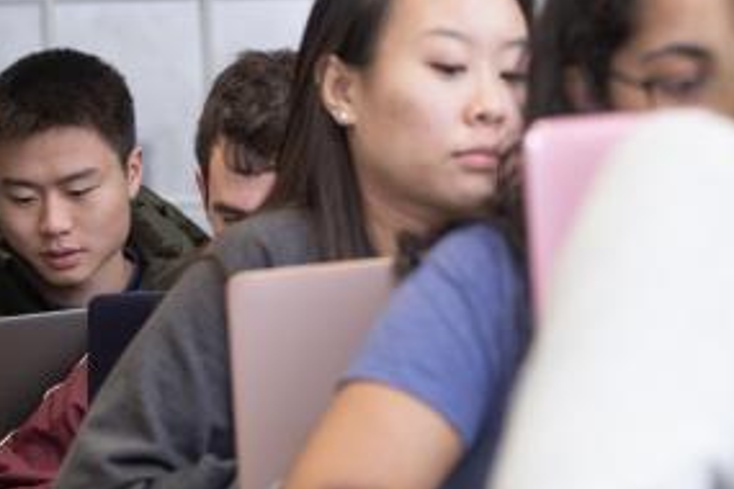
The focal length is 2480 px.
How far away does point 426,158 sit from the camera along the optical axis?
2406mm

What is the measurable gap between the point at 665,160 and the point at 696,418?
0.13 meters

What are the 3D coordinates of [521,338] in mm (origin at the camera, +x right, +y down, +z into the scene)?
(109, 66, 1765)

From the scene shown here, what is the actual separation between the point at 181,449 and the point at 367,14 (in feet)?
1.56

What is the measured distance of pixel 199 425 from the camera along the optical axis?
2.39m

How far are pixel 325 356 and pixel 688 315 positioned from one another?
96cm

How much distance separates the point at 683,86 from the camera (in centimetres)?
192

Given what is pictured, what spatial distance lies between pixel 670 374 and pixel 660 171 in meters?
0.11

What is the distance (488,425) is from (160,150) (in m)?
3.51

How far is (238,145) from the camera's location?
3526mm

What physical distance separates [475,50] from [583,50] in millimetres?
508

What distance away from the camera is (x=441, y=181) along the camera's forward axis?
95.0 inches

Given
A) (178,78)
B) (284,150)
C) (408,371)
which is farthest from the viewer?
(178,78)

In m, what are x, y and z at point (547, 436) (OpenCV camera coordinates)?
(0.08, 0.09, 1.15)

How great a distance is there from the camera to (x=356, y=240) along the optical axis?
2491 millimetres

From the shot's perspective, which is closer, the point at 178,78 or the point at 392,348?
the point at 392,348

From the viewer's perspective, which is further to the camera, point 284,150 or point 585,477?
point 284,150

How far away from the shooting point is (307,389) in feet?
6.96

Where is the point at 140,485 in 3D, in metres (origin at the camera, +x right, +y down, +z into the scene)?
(-0.21, 0.23, 2.33)

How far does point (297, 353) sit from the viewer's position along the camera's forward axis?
2.11 metres

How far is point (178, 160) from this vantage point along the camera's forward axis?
17.3 ft

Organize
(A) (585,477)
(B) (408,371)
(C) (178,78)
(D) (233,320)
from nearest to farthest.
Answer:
(A) (585,477), (B) (408,371), (D) (233,320), (C) (178,78)
